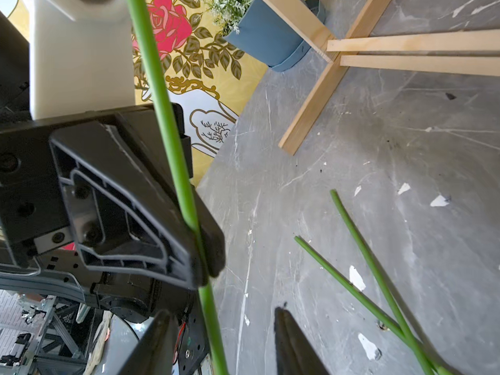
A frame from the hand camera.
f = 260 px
Query: How far does the TCP still need to travel forward to reach the level of the green flower stem @ (411, 341), in millimetres?
Result: approx. 51 millimeters
Query: What left-right shift would put the TCP in line with the green flower stem @ (411, 341), in millimetres?
Result: right by 130 millimeters
